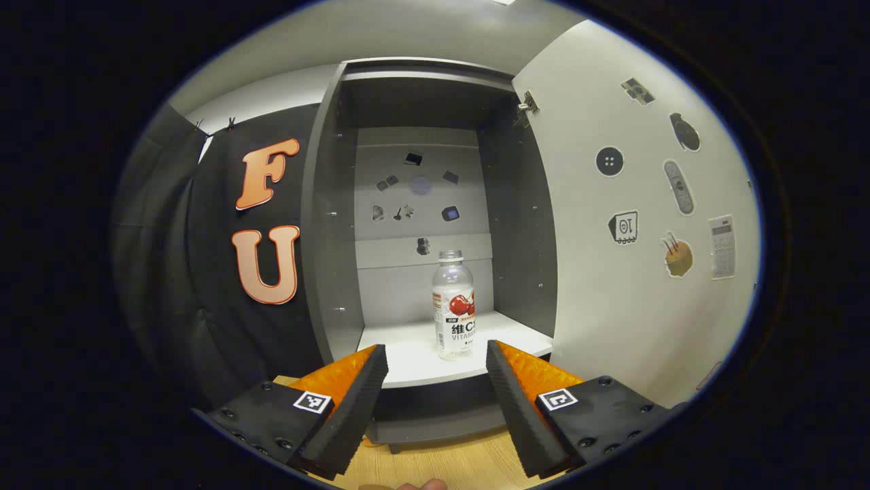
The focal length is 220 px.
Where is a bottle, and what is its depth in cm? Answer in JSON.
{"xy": [451, 281], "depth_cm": 30.8}
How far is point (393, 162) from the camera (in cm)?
54.7
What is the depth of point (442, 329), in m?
0.310
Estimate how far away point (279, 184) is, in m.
0.640
